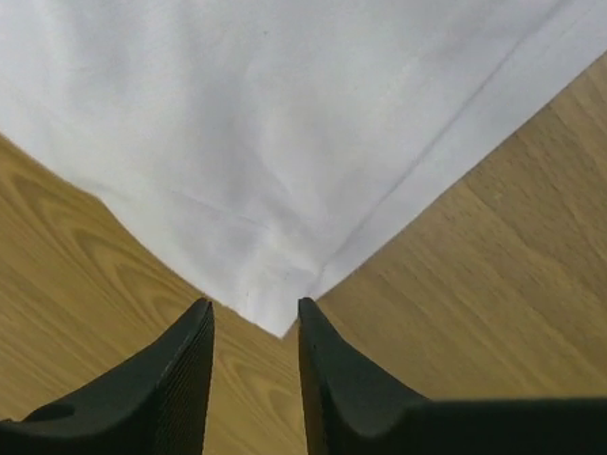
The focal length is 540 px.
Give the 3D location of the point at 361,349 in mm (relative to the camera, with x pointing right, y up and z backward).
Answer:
(23, -48, -212)

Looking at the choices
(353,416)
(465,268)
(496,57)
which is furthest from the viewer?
(465,268)

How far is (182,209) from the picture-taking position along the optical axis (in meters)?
0.19

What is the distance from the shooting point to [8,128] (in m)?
0.18

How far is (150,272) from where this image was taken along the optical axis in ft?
0.68

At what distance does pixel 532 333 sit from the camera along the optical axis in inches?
7.61

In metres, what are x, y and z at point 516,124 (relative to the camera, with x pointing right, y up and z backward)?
(0.059, 0.029, -0.152)

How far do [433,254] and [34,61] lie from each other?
0.469 ft

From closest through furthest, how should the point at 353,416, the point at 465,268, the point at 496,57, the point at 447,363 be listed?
the point at 353,416, the point at 496,57, the point at 465,268, the point at 447,363

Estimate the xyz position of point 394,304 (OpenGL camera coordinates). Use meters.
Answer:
(0.033, -0.028, -0.196)

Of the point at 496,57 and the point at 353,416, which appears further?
the point at 496,57

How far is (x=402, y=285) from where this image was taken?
191 mm

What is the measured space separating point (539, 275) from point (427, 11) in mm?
93

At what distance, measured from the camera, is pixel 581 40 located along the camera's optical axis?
0.453 ft

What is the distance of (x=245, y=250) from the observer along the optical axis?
19.4cm

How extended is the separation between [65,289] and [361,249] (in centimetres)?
12.8

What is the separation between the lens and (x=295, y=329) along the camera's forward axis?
21.2 cm

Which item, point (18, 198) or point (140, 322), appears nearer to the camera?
point (18, 198)

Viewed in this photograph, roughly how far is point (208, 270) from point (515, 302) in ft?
0.36

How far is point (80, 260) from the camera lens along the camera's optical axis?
0.692ft

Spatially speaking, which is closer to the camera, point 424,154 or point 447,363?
point 424,154

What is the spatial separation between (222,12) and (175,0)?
0.044 ft

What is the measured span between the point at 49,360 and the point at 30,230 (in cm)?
8.1
